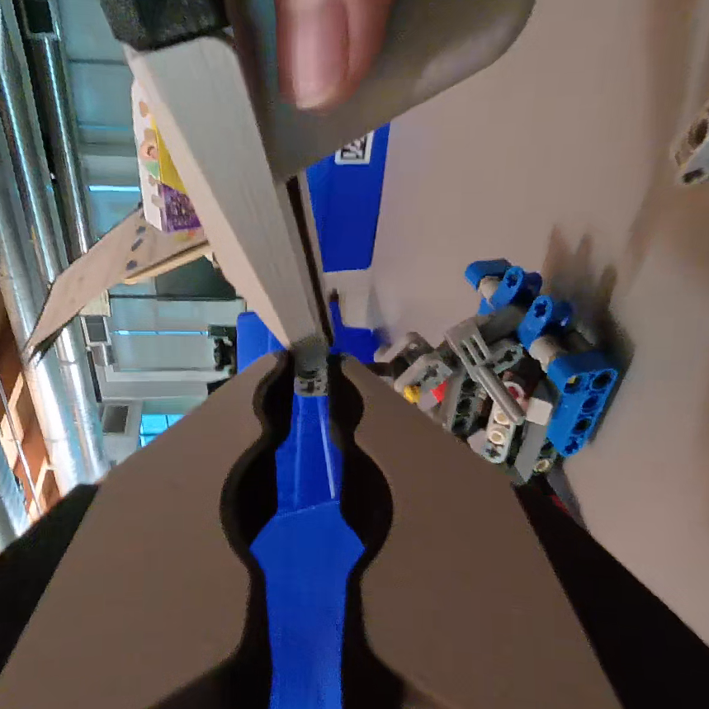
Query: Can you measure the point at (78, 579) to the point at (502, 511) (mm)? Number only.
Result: 56
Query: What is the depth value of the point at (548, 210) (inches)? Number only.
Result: 8.8
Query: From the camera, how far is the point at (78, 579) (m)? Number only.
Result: 0.076
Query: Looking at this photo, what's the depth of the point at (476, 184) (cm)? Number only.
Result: 29.1
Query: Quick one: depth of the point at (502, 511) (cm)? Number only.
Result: 9.2
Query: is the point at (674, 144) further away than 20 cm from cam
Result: no
